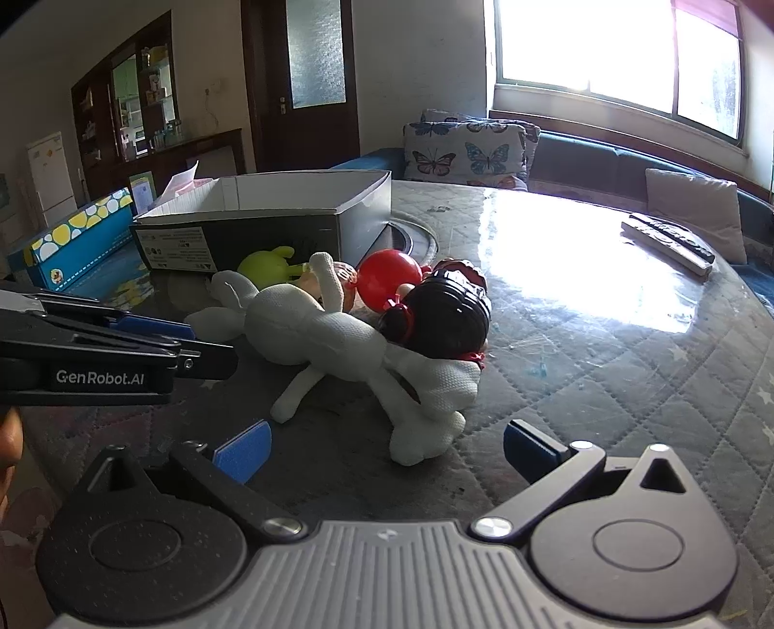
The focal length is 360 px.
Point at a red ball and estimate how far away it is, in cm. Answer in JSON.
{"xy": [385, 269], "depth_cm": 25.3}
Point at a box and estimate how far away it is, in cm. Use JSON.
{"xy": [337, 213], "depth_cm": 28.9}
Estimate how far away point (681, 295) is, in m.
0.294
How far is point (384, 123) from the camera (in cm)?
187.6
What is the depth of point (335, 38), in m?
1.876
